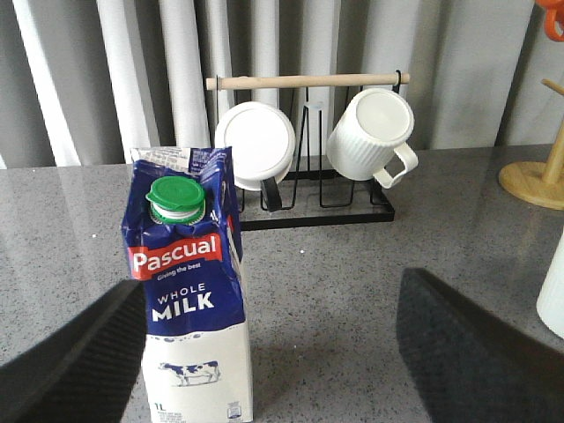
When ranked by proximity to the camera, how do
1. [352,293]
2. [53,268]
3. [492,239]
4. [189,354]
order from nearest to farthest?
[189,354] → [352,293] → [53,268] → [492,239]

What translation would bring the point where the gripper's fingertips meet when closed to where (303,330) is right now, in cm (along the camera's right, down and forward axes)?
(2.1, 9.4, 29.0)

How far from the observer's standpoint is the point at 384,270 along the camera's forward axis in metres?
0.478

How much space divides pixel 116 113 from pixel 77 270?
12.11 inches

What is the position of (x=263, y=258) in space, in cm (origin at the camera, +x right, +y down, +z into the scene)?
(-2.2, 7.4, 49.4)

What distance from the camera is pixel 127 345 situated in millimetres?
97

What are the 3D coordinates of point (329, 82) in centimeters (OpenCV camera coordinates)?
(5.6, -13.2, 51.4)

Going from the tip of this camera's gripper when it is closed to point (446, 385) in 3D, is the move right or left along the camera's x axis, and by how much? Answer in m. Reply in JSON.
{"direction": "right", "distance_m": 0.034}

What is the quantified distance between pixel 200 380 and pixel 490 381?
9.86 inches

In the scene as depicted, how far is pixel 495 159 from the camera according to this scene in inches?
28.45

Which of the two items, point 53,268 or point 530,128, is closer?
point 53,268

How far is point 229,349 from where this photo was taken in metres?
0.280

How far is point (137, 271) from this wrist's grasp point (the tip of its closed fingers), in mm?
146

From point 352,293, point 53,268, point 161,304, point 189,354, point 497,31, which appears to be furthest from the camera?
point 497,31

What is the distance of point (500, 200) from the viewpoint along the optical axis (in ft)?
2.032

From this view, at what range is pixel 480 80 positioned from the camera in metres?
0.695

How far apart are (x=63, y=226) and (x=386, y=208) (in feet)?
1.356

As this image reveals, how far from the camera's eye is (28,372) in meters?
0.071

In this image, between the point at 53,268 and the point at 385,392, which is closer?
the point at 385,392

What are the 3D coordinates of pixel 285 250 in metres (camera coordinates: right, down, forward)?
(0.005, 0.066, 0.506)

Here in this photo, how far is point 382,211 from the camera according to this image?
1.866 feet

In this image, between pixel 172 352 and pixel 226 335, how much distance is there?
3.4 cm

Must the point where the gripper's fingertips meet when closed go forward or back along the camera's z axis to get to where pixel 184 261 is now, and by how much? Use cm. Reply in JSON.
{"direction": "forward", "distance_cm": 13.5}

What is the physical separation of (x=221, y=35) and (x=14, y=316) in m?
0.423

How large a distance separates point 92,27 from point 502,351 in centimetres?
69.4

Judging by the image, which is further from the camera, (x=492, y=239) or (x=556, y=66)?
(x=556, y=66)

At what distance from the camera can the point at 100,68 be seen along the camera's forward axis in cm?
66.1
